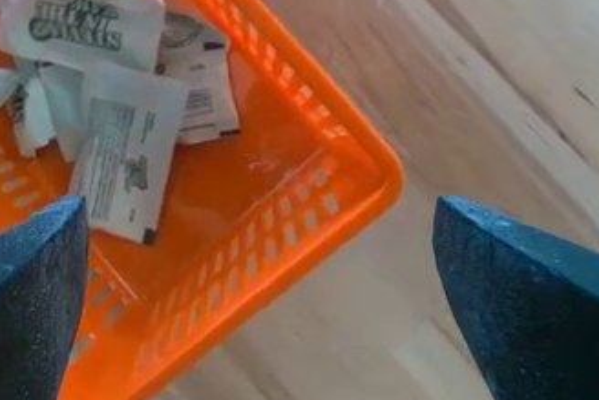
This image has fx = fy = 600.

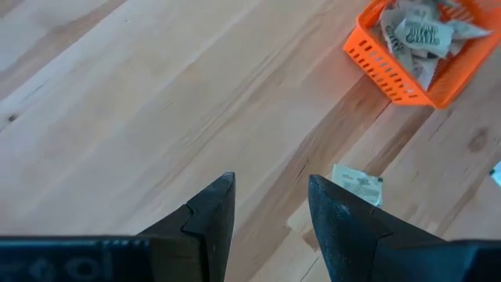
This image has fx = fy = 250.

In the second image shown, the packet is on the right.
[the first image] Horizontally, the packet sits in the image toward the left.
